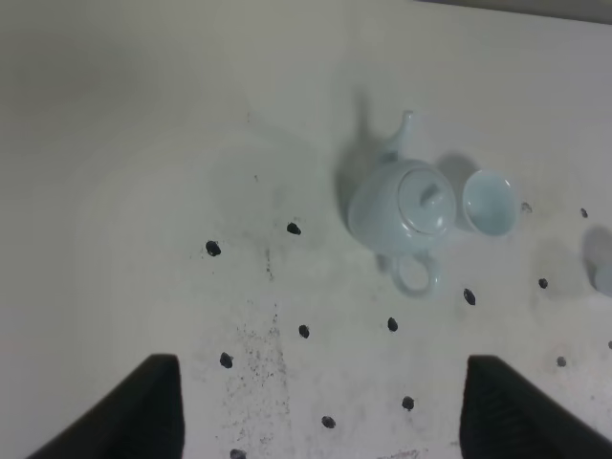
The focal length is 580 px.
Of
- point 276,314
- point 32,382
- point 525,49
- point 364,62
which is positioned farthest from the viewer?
point 525,49

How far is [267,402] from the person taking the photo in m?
0.407

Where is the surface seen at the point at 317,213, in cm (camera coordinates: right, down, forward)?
(0.5, -1.6, 44.8)

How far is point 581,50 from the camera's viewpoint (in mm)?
619

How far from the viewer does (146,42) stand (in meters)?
0.410

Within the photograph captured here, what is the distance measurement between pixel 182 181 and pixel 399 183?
150 millimetres

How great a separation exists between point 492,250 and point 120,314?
321mm

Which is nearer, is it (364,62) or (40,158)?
(40,158)

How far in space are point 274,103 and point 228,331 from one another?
6.93 inches

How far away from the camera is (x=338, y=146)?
0.466 metres

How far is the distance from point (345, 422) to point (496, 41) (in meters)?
0.383

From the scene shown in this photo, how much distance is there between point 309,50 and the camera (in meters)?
0.469

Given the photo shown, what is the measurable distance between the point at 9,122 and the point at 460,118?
36.4 cm

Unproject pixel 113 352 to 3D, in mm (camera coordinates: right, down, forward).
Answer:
(-125, 75, 368)

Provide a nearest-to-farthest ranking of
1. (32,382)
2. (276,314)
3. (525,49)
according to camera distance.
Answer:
(32,382)
(276,314)
(525,49)

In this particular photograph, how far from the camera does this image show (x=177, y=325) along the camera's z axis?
1.272 feet

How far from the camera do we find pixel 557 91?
1.940ft

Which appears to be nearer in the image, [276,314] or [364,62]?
[276,314]

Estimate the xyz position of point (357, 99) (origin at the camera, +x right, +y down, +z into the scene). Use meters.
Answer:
(0.038, -0.111, 0.481)

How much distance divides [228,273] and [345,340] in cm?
10.5

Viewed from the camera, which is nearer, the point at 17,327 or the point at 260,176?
the point at 17,327

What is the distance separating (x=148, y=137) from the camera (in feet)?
1.313

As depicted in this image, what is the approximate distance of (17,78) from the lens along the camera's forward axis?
0.370 metres
